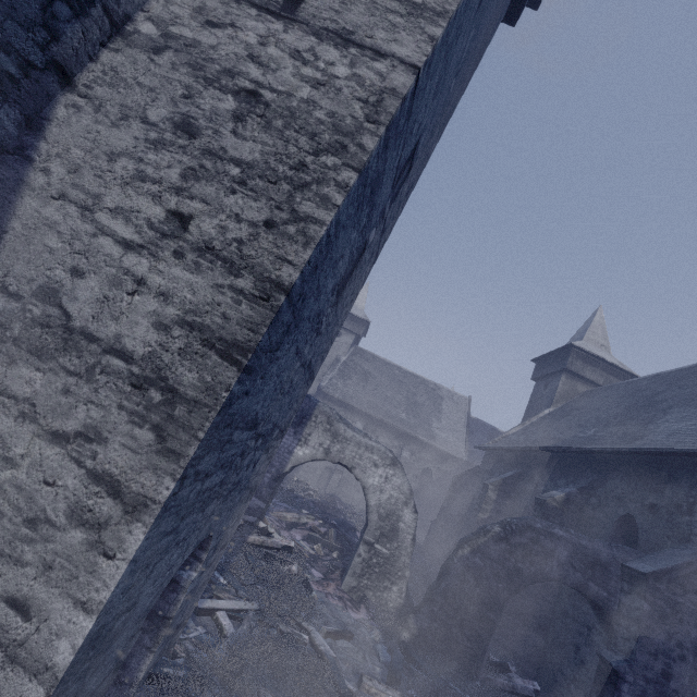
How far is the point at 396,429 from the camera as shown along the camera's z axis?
28.9 meters

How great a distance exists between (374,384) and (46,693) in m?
30.1

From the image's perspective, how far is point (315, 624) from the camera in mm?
7211

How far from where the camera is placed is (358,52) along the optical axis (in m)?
3.11

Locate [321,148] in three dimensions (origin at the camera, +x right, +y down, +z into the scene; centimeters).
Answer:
(-22, -161, 281)

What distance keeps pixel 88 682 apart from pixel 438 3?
6089 mm

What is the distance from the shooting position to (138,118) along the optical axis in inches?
111

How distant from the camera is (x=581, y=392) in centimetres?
2150

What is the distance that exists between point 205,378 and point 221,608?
5563 millimetres

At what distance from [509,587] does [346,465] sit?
16.2 ft

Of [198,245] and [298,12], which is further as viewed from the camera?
[298,12]

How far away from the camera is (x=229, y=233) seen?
2.57m

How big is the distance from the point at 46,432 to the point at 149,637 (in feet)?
10.1

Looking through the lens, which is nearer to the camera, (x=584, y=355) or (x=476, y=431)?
(x=584, y=355)

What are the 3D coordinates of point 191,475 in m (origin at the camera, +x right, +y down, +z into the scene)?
(-1.04, 0.83, 2.29)

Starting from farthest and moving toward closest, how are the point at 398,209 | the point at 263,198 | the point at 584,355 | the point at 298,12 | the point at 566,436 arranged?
1. the point at 584,355
2. the point at 566,436
3. the point at 398,209
4. the point at 298,12
5. the point at 263,198

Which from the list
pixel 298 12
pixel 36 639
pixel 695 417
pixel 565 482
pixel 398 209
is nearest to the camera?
pixel 36 639

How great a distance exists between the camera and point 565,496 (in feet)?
38.4

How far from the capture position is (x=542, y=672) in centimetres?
1006

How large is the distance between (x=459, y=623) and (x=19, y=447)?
9557mm

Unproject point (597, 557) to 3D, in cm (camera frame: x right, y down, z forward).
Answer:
(602, 504, 843)

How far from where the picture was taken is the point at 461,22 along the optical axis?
384cm

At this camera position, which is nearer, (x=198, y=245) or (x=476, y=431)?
(x=198, y=245)
